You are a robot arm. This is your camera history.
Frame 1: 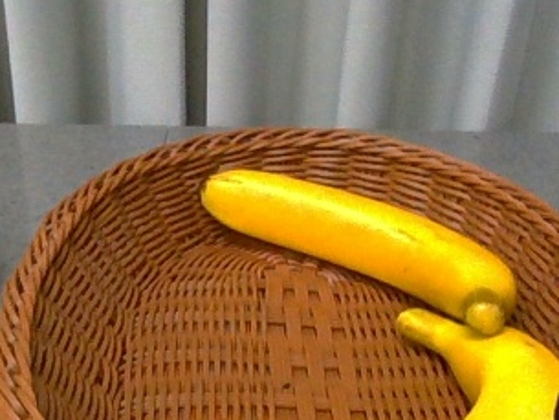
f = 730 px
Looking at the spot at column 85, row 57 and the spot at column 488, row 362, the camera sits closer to the spot at column 488, row 362.
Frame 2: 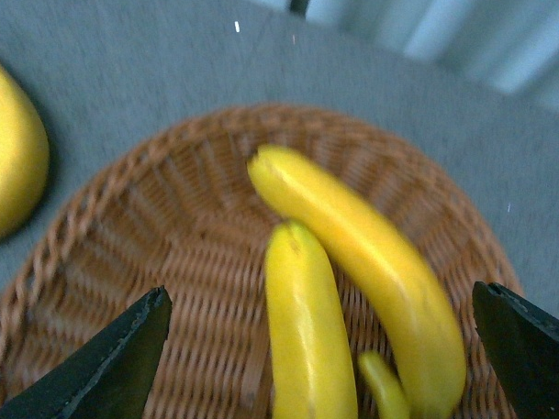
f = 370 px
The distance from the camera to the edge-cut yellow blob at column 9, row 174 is 209 millimetres.
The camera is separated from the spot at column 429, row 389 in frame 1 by 331 millimetres.
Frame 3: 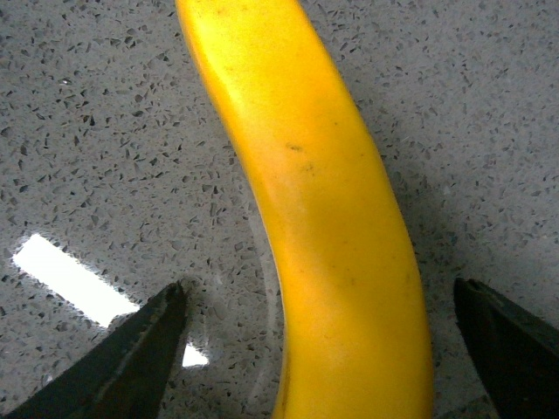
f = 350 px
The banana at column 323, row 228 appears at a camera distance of 76 millimetres.
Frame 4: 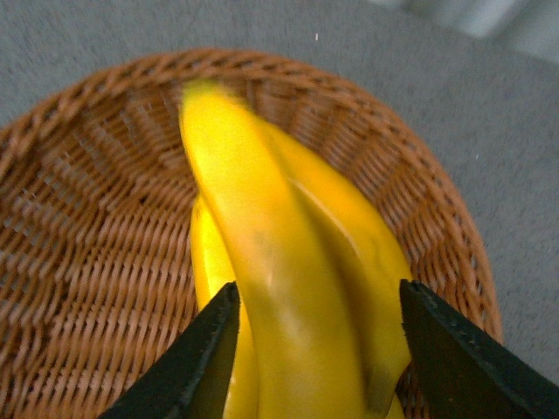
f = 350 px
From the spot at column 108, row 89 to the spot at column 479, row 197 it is 265 millimetres.
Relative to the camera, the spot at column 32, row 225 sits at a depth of 169 millimetres.
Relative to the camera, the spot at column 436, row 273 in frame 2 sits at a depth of 230 millimetres.
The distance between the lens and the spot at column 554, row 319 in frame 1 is 342 millimetres.
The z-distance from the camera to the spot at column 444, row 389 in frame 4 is 81 millimetres.
